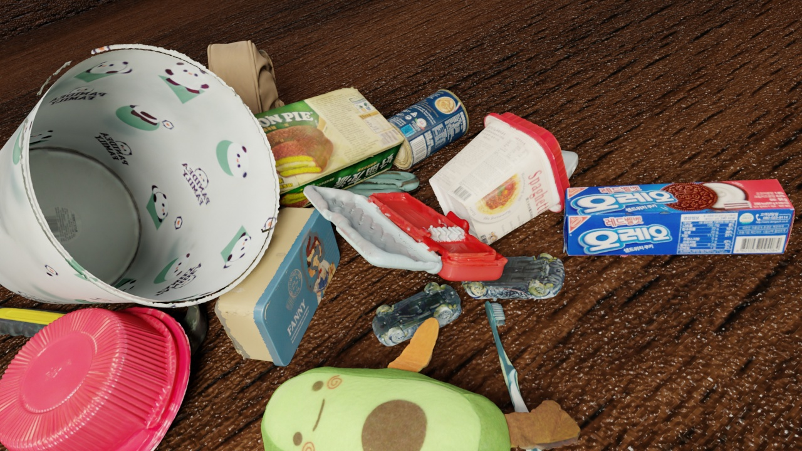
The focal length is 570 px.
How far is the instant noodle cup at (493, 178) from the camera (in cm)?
66.0
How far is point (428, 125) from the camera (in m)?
0.781
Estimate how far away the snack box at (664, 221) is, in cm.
58.8
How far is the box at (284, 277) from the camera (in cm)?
60.5
